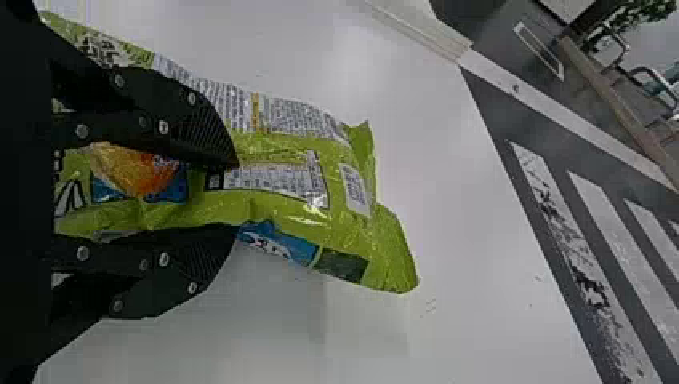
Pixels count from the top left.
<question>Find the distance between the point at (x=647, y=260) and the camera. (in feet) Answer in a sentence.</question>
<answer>It's 9.1 ft away.</answer>
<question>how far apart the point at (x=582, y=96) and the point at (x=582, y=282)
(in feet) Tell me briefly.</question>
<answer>Best guess: 14.2 ft.</answer>
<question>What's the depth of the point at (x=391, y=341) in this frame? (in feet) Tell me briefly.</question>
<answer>Roughly 0.8 ft.</answer>
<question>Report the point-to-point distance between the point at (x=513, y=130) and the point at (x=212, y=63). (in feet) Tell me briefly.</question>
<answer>Roughly 9.7 ft in a straight line.</answer>
